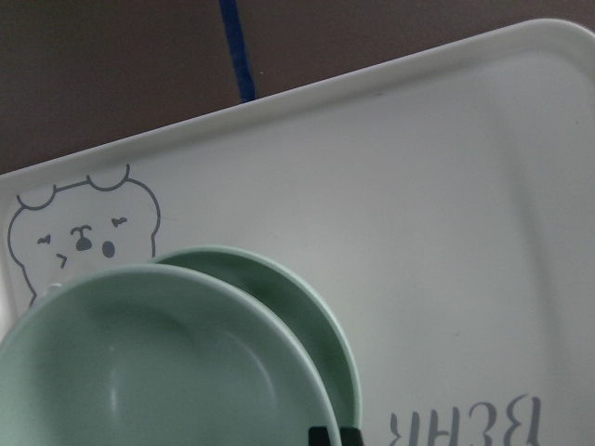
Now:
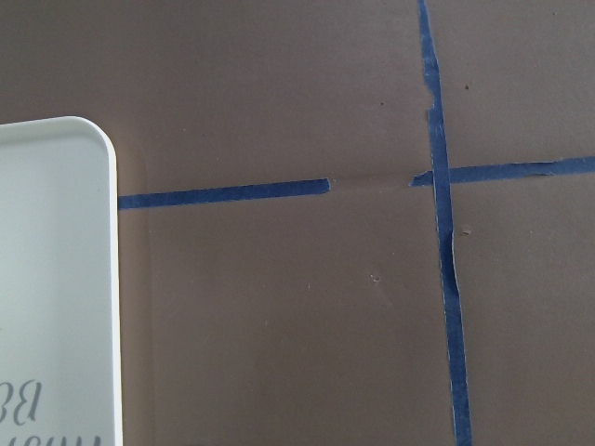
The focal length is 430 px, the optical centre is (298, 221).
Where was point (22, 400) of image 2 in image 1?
[514, 423]
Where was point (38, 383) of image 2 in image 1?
[534, 398]
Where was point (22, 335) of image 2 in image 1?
[494, 338]
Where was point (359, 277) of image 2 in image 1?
out of view
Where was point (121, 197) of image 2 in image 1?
out of view
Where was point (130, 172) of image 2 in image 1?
out of view
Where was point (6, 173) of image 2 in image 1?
[415, 123]
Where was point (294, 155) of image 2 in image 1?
out of view
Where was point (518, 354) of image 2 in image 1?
out of view
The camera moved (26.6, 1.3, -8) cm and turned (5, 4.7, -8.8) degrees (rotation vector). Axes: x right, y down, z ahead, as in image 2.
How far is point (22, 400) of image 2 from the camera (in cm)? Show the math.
Match in image 1: (514, 423)
Lens distortion: small
With the camera's turn undone = (514, 423) rotated by (-5, -4.7, 8.8) degrees = (445, 492)
Shift in x = 445 − 22 = 423 px
Pixels from centre = 445 − 298 = 147 px
Depth = (focal length × move right − pixels from centre × move ahead) ÷ shift = (430 × 26.6 − 147 × (-8)) ÷ 423 = (11438 − (-1176)) ÷ 423 = 12614 ÷ 423 = 29.8 cm
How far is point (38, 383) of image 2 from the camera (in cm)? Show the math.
Match in image 1: (534, 398)
Lens distortion: small
With the camera's turn undone = (534, 398) rotated by (-5, -4.7, 8.8) degrees = (467, 468)
Shift in x = 467 − 38 = 429 px
Pixels from centre = 467 − 298 = 169 px
Depth = (focal length × move right − pixels from centre × move ahead) ÷ shift = (430 × 26.6 − 169 × (-8)) ÷ 429 = (11438 − (-1352)) ÷ 429 = 12790 ÷ 429 = 29.8 cm
